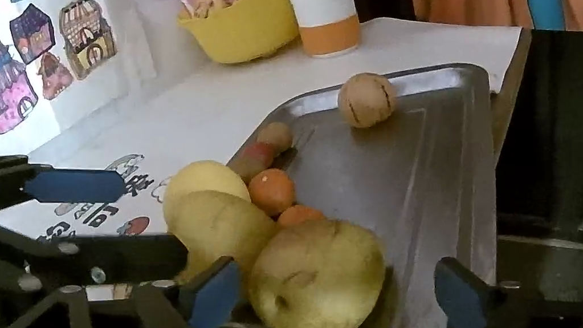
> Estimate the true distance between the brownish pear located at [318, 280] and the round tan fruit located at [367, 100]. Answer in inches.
I'd say 8.0 in.
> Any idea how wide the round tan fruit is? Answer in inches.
It's about 1.9 in across.
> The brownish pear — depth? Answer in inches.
Roughly 5.7 in.
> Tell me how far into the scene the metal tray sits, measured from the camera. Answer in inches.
I'd say 10.4 in.
